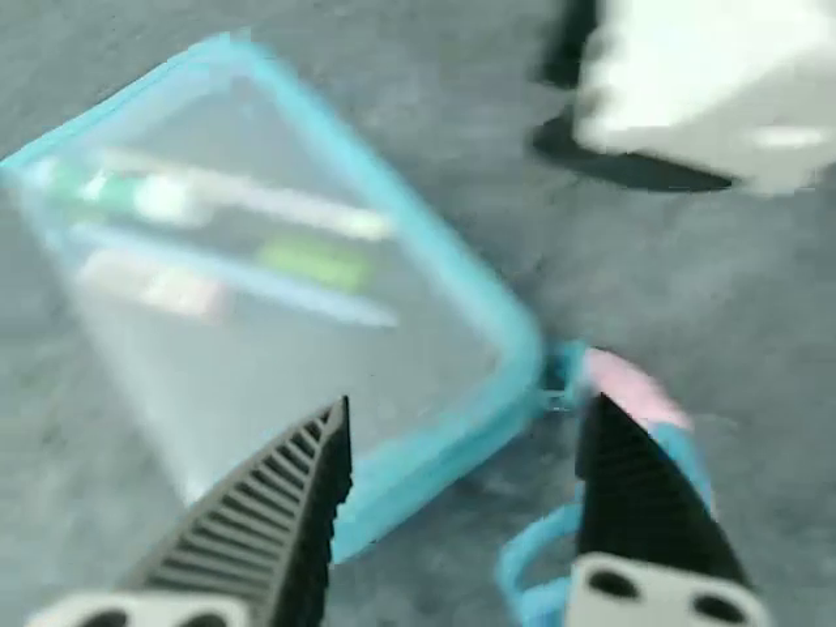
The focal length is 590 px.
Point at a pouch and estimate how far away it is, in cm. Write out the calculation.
Location: (261, 274)
Edge pixels: (121, 391), (427, 208)
Span in pixels = √((427 - 121)² + (391 - 208)²) = 357 px
True span ≈ 13.7 cm
Depth = focal length · true span / span in pixels = 590 · 13.7 / 357 = 22.6 cm
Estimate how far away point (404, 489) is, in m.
0.176
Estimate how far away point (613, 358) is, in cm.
18.6
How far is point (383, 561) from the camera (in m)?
0.184
